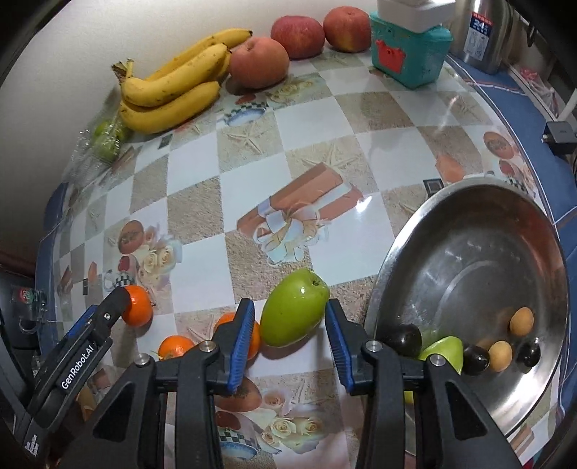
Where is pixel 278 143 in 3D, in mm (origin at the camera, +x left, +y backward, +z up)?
(9, -194, 100)

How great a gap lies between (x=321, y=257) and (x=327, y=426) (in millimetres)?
140

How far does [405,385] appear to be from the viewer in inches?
2.43

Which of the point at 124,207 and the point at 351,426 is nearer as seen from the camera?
the point at 351,426

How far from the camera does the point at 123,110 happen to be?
0.212 m

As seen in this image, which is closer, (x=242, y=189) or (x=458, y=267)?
(x=458, y=267)

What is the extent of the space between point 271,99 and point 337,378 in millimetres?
283

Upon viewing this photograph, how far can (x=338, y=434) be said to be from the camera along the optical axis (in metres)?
0.130

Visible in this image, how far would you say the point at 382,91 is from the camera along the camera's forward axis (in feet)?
0.609

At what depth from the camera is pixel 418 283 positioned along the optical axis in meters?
0.142

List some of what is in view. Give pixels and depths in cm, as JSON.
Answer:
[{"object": "steel bowl", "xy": [469, 224], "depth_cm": 13.7}, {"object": "table", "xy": [252, 173], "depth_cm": 19.3}, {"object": "green apple", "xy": [294, 312], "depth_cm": 12.9}, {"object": "bananas", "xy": [173, 87], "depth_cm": 19.0}]

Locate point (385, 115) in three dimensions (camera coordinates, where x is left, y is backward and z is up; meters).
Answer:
(-0.098, -0.177, 0.132)

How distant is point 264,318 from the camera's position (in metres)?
0.137

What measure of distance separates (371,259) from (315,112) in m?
0.155

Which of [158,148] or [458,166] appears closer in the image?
[458,166]

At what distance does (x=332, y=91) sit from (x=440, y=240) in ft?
0.620

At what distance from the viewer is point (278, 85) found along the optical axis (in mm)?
217

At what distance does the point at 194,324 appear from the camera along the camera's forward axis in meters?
0.176
